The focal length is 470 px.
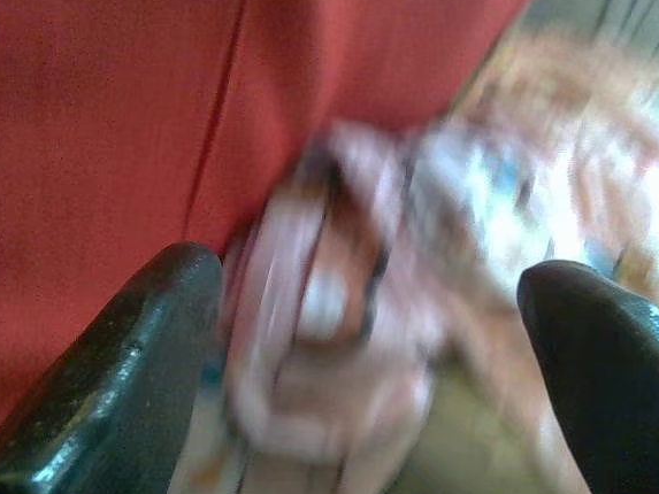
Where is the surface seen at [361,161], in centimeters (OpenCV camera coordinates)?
(2.9, -7.7, 41.8)

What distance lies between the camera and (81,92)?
0.467 feet

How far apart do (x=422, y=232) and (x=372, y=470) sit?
19.9 cm

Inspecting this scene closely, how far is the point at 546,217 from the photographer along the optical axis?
1.559ft

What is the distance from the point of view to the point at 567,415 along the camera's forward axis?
8.3 cm

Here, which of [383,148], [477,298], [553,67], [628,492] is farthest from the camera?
[553,67]

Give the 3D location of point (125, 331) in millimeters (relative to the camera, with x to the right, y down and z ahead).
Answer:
(-29, 12, 66)

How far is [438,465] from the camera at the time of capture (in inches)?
14.05

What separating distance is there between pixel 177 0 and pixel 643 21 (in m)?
1.576

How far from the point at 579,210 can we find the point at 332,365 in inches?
14.42

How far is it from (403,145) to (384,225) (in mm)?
123

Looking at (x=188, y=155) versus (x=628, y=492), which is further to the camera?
(x=188, y=155)

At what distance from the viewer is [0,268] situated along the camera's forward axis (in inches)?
5.96

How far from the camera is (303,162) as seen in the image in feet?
1.414

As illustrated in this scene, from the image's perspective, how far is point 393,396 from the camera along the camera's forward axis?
337 millimetres

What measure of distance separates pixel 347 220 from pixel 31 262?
0.266 metres

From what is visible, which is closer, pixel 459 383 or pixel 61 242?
pixel 61 242

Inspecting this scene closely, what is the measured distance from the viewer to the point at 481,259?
394 mm

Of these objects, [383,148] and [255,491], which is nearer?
[255,491]

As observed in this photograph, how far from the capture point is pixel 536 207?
0.475m

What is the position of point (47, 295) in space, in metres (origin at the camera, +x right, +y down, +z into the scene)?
(-0.108, 0.019, 0.178)

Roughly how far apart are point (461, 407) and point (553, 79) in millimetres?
916

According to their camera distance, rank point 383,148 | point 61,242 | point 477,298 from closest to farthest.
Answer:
point 61,242, point 477,298, point 383,148
